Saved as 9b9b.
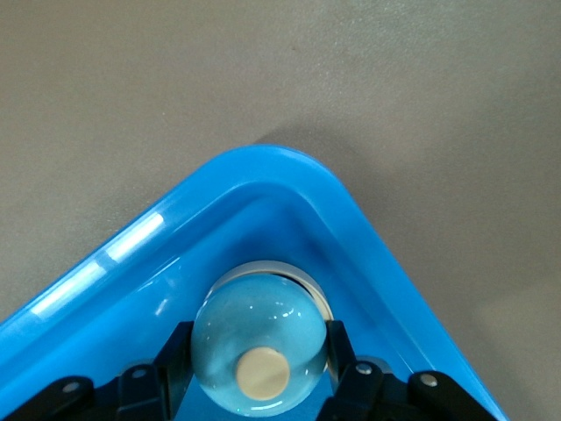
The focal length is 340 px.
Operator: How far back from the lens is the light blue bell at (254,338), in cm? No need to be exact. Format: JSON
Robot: {"value_cm": 12}
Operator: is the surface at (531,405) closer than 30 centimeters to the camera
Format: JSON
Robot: {"value": true}
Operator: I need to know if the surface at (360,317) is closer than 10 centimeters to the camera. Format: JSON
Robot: {"value": false}
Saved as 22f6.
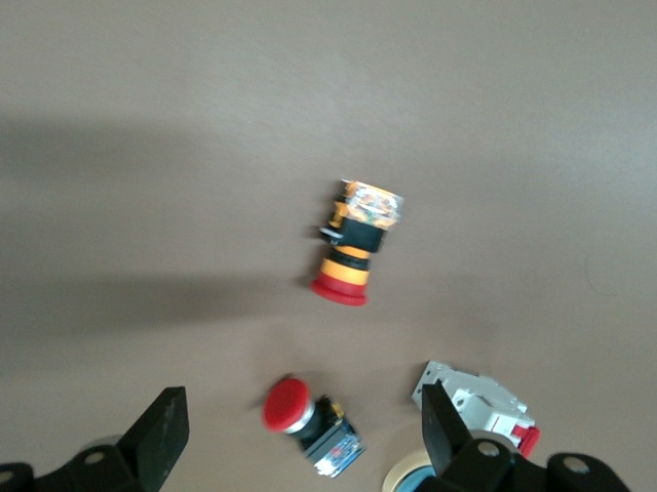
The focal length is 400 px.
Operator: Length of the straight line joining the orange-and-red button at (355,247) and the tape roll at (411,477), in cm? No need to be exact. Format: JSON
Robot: {"value_cm": 22}
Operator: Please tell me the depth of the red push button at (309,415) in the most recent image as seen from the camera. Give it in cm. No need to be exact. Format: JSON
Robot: {"value_cm": 27}
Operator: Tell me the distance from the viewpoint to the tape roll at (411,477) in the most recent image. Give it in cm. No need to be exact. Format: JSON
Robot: {"value_cm": 34}
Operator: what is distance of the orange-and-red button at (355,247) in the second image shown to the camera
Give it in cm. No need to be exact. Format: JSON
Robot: {"value_cm": 25}
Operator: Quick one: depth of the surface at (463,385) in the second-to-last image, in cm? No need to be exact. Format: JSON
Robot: {"value_cm": 13}
